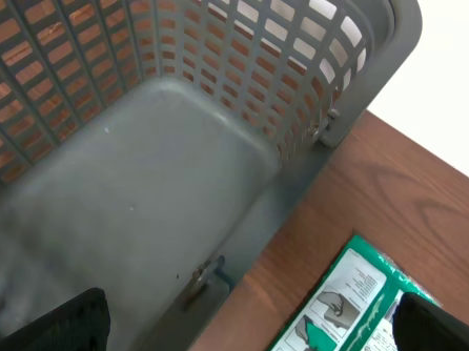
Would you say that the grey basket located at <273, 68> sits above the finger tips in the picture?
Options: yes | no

yes

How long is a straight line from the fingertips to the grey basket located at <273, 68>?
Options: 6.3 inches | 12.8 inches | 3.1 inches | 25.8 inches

12.8 inches

